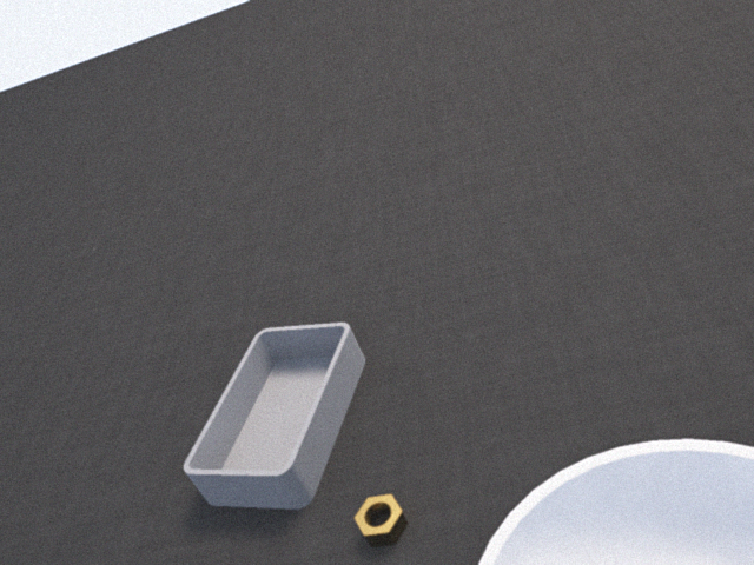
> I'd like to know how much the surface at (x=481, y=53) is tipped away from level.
Approximately 0 deg
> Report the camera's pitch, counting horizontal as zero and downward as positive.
Approximately 34 deg
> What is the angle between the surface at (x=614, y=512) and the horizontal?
Approximately 53 deg
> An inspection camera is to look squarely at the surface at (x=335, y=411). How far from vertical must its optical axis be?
Approximately 90 deg
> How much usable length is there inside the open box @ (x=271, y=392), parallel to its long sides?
Approximately 6.6 centimeters
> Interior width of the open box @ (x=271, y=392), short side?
Approximately 3.8 centimeters
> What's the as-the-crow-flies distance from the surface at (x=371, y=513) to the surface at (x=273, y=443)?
Approximately 5.5 centimeters
